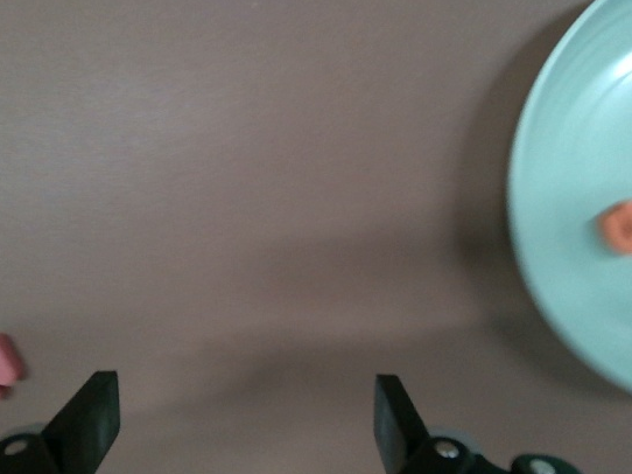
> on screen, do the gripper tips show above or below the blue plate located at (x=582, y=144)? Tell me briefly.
The gripper tips appear below the blue plate located at (x=582, y=144) in the 2D image.
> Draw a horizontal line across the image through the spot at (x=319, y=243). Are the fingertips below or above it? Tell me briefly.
The fingertips appear below the spot at (x=319, y=243) in the image.
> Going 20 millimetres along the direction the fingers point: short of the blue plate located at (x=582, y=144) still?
Yes.
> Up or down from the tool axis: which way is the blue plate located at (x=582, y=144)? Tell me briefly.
Move up.
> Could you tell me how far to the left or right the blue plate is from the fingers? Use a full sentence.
To be in line with the blue plate, the fingertips should slide 150 millimetres to the right.
